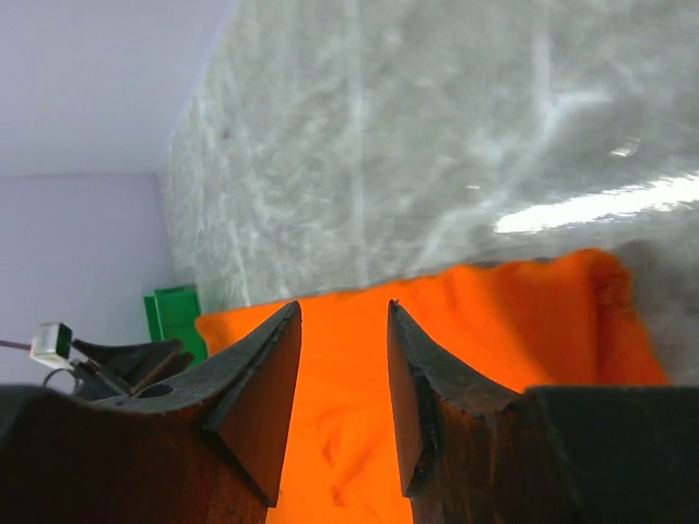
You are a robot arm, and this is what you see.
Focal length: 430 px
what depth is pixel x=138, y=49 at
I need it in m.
roughly 0.420 m
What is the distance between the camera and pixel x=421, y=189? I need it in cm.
roughly 20.2 cm
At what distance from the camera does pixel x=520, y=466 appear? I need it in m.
roughly 0.036 m
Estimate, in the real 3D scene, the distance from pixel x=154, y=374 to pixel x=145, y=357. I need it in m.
roughly 0.026 m
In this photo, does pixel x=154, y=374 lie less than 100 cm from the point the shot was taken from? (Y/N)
Y
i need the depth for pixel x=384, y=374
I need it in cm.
roughly 24.8 cm
